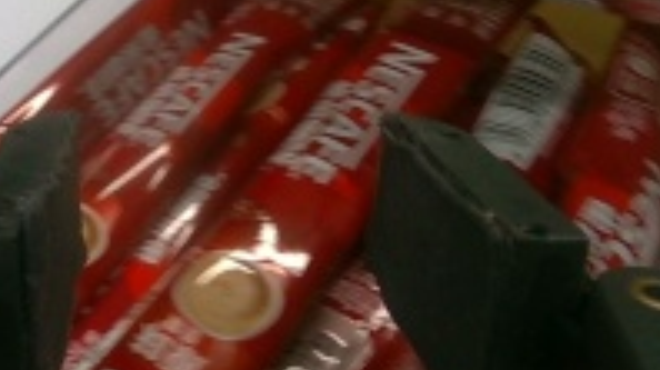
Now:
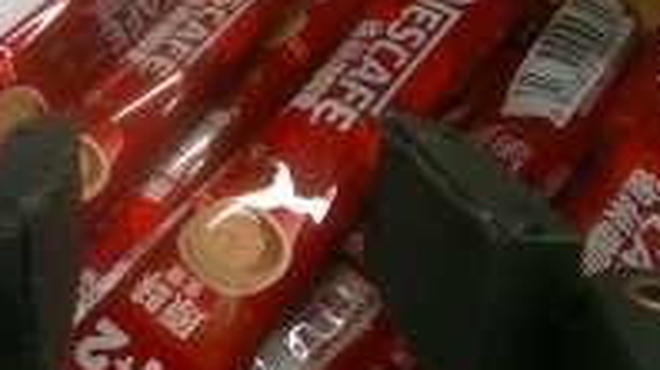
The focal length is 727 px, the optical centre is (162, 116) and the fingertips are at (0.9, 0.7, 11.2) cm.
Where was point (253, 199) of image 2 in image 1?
[241, 252]
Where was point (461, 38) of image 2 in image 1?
[425, 93]
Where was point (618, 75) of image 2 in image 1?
[573, 118]
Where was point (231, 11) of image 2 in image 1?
[213, 83]
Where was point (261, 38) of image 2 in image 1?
[243, 107]
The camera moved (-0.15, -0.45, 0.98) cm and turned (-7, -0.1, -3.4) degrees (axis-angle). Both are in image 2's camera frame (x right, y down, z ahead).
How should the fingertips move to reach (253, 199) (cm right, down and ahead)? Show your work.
In image 1: (241, 252)
Lens distortion: small
Without the rotation = (241, 252) rotated by (7, 0.1, 3.4) degrees = (236, 166)
Shift in y = 166 - 199 = -33 px
Pixels from centre = 166 - 116 = 50 px
Depth = (focal length * move down - pixels from centre * move ahead) / shift = (727 * (-0.45) - 50 * 0.98) / (-33) = (-327.15 - 49) / (-33) = -376.15 / (-33) = 11.4 cm
Right of the camera = (x - centre x) * depth / focal length = (253 - 162) * 11.4 / 727 = 1.4 cm
Down from the camera = (y - centre y) * depth / focal length = (199 - 116) * 11.4 / 727 = 1.3 cm
Offset = (right, down, depth) - fingertips = (1.4, 1.3, 11.4) - (0.9, 0.7, 11.2) = (0.5, 0.6, 0.2) cm
Is that point where the fingertips would close? yes
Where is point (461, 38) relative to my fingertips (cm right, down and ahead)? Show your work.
In image 1: (425, 93)
Lens distortion: small
Without the rotation = (425, 93) rotated by (7, 0.1, 3.4) degrees = (433, 19)
Shift in x = 433 - 461 = -28 px
Pixels from centre = 433 - 162 = 271 px
Depth = (focal length * move right - pixels from centre * move ahead) / shift = (727 * (-0.15) - 271 * 0.98) / (-28) = (-109.05 - 265.58) / (-28) = -374.63 / (-28) = 13.4 cm
Right of the camera = (x - centre x) * depth / focal length = (461 - 162) * 13.4 / 727 = 5.5 cm
Down from the camera = (y - centre y) * depth / focal length = (38 - 116) * 13.4 / 727 = -1.4 cm
Offset = (right, down, depth) - fingertips = (5.5, -1.4, 13.4) - (0.9, 0.7, 11.2) = (4.6, -2.1, 2.2) cm
Is that point where the fingertips would close? no
